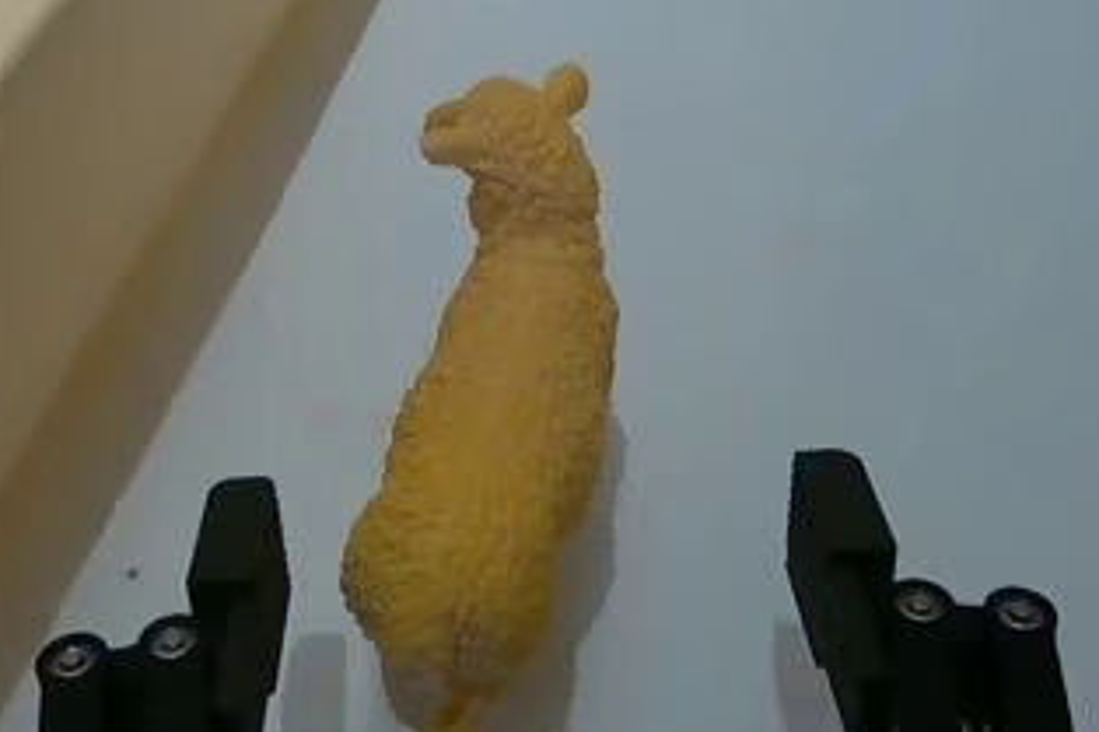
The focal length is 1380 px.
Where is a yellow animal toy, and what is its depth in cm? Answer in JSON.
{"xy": [502, 397], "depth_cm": 17.4}
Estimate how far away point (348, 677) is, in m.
0.20
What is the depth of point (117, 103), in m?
0.21
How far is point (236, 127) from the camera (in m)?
0.27
